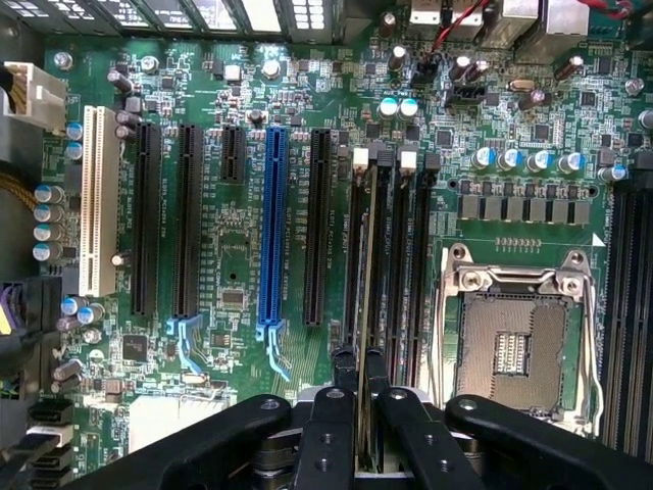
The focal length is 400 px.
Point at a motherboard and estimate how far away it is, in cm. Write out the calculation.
Position in the image: (272, 206)
Edges: (35, 257), (612, 214)
Size in the image = √((612 − 35)² + (257 − 214)²) = 579 px
Actual size ≈ 27.1 cm
Distance = focal length × actual size ÷ size in the image = 400 × 27.1 ÷ 579 = 18.7 cm
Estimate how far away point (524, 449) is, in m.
0.087
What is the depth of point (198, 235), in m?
0.190
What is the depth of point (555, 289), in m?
0.187
